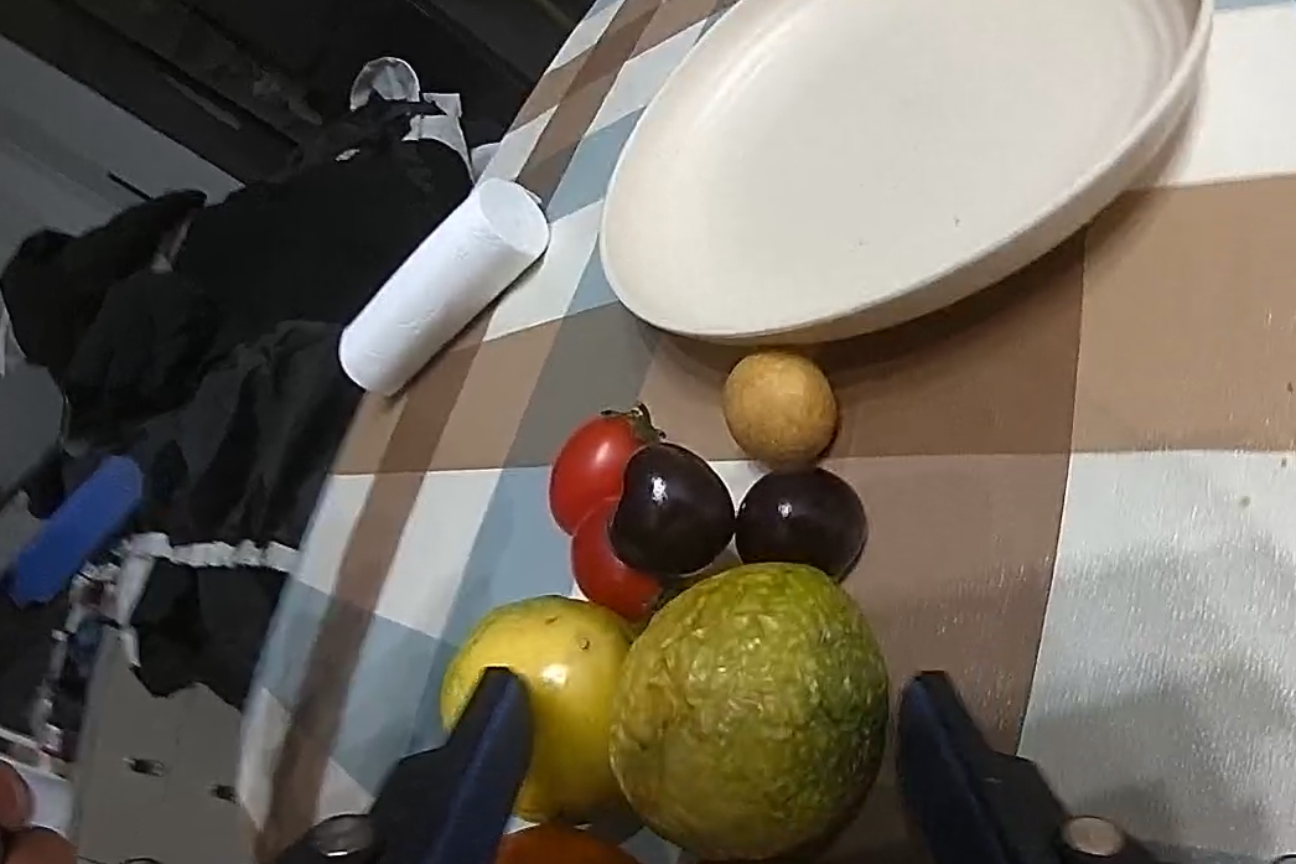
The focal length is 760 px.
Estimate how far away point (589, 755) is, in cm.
13.2
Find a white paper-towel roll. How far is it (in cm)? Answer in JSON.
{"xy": [493, 234], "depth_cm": 30.0}
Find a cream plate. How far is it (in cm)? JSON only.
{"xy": [962, 72], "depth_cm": 18.5}
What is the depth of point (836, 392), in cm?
17.4
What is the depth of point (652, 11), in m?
0.403
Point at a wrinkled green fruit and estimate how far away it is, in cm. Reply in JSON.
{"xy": [755, 687], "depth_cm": 10.6}
